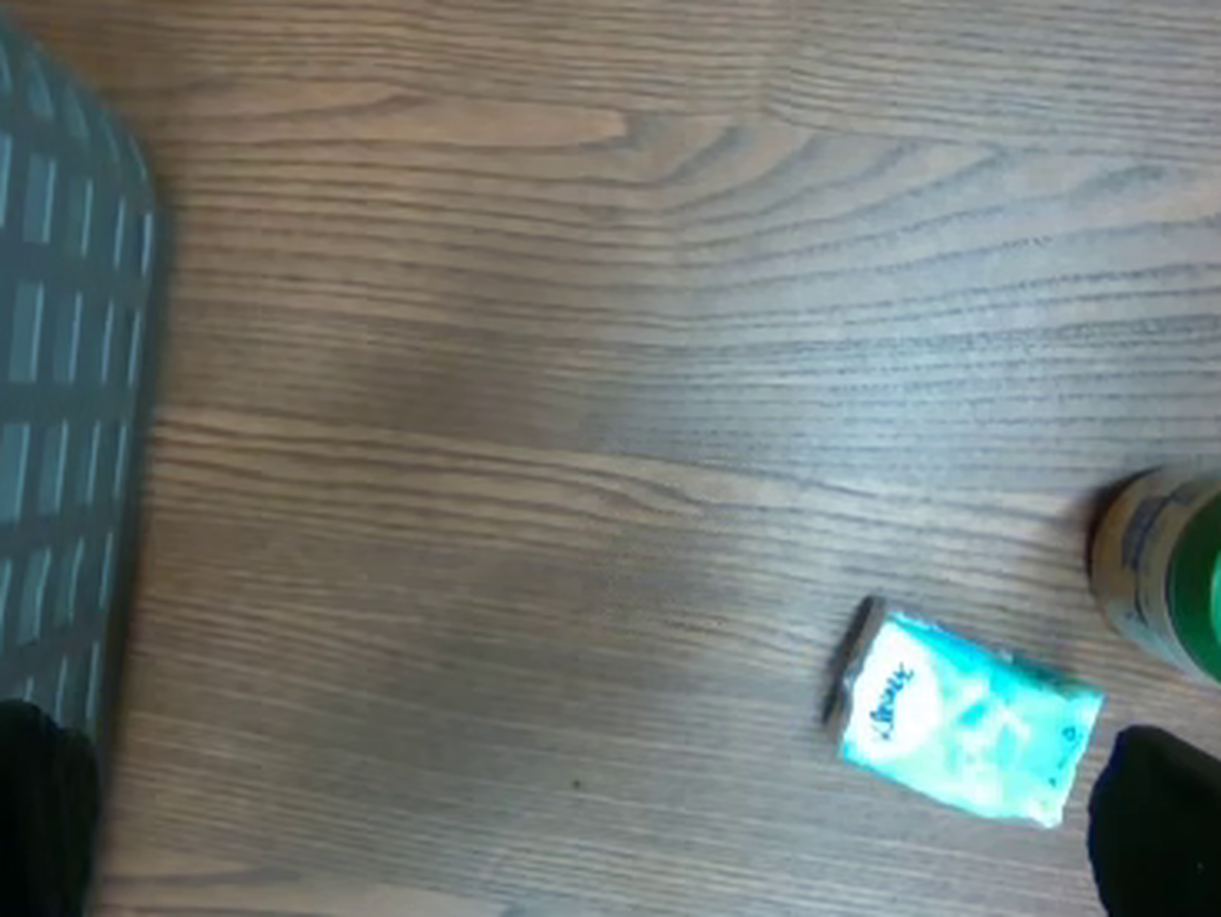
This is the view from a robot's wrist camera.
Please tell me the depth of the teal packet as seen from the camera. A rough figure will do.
34 centimeters.

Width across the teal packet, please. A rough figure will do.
5 centimeters.

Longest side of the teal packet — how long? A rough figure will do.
8 centimeters.

